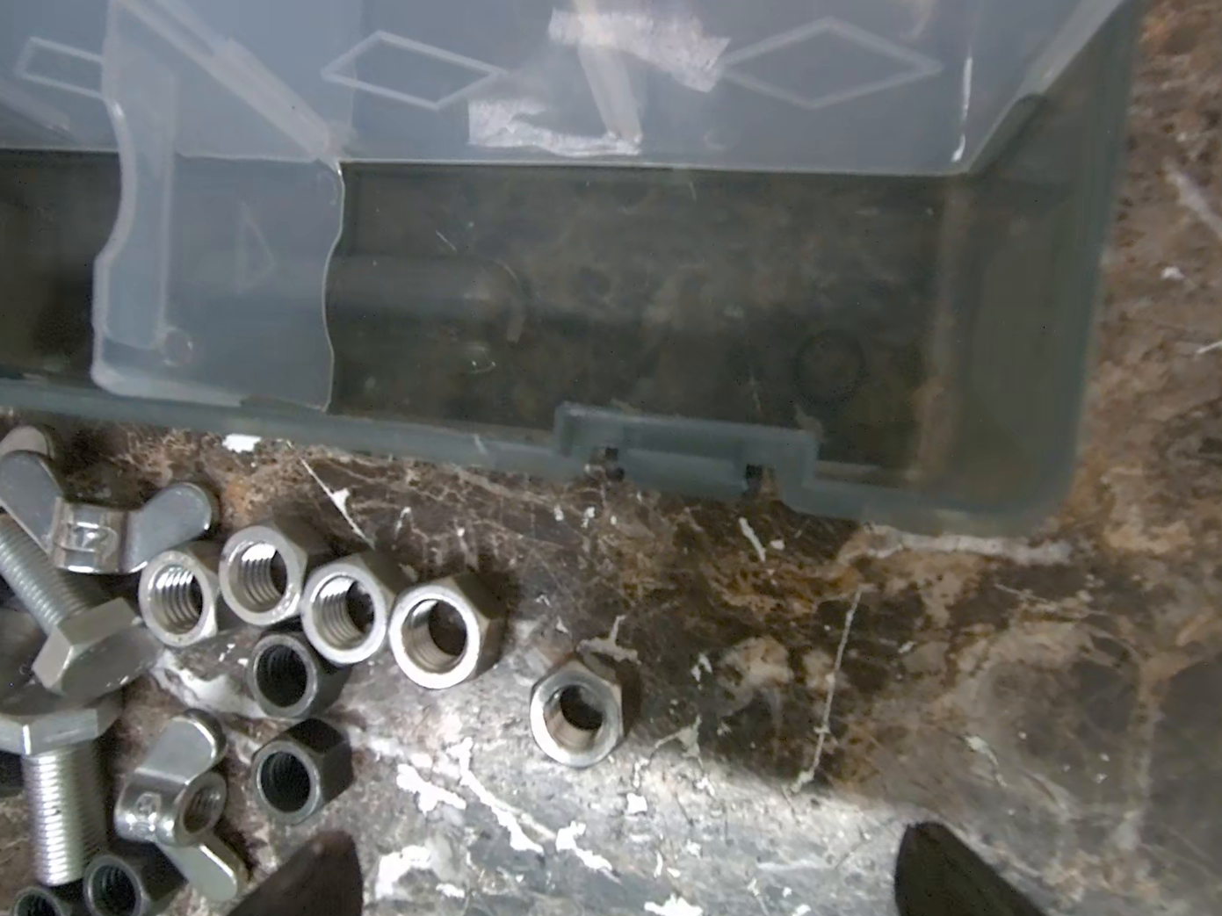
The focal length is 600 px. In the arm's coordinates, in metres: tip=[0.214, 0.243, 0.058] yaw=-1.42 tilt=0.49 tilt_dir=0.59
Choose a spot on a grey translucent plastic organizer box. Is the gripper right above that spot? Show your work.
Grey translucent plastic organizer box: at (694, 239)
Where the gripper would land: (670, 740)
Gap right in the picture: about 0.005 m
Gap up in the picture: about 0.108 m
Picture right, in the arm's axes = (cos(yaw), sin(yaw)) = (cos(-1.42), sin(-1.42)) = (0.150, -0.989)
Picture up, in the arm's axes = (-sin(yaw), cos(yaw)) = (0.989, 0.150)
Move = gap right * picture right + gap up * picture up = 0.005 * (0.150, -0.989) + 0.108 * (0.989, 0.150) = (0.108, 0.011) m
New position = tip + move = (0.214, 0.243) + (0.108, 0.011) = (0.322, 0.254) m
Distance to move = sqrt(0.108^2 + 0.011^2) = 0.109 m
Lined up (within 0.02 m)? 0.109 >= 0.02, so no
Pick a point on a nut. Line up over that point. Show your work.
Nut: at (448, 616)
Where the gripper would land: (670, 740)
Gap right in the picture: about -0.057 m
Gap up in the picture: about 0.026 m
Picture right, in the arm's axes = (cos(yaw), sin(yaw)) = (cos(-1.42), sin(-1.42)) = (0.150, -0.989)
Picture up, in the arm's axes = (-sin(yaw), cos(yaw)) = (0.989, 0.150)
Move = gap right * picture right + gap up * picture up = -0.057 * (0.150, -0.989) + 0.026 * (0.989, 0.150) = (0.017, 0.060) m
New position = tip + move = (0.214, 0.243) + (0.017, 0.060) = (0.231, 0.303) m
Distance to move = sqrt(0.017^2 + 0.060^2) = 0.062 m
Lined up before the move (within 0.02 m)? 0.062 >= 0.02, so no
